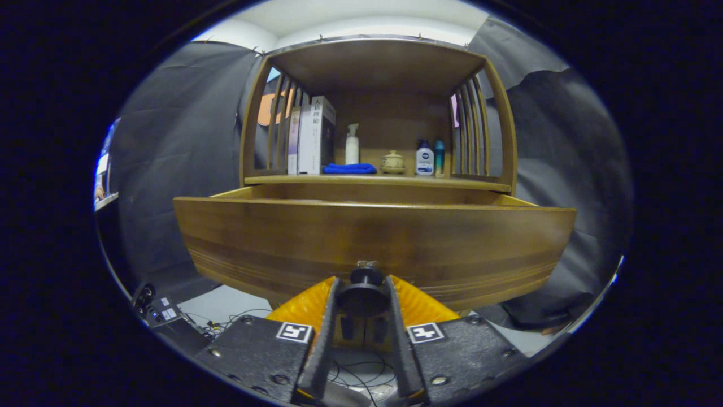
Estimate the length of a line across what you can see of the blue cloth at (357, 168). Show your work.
Actual size ~ 13.8 cm
Edge pixels: (325, 168), (375, 168)
Size in pixels = 375 - 325 = 50 px
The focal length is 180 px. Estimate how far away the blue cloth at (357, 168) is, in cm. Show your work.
Depth = focal length * actual size / size in pixels = 180 * 13.8 / 50 = 49.7 cm
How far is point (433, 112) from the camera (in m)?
0.54
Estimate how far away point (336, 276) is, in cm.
14.2
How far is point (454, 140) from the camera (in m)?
0.53
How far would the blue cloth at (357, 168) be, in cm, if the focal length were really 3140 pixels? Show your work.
Depth = focal length * actual size / size in pixels = 3140 * 13.8 / 50 = 866.6 cm
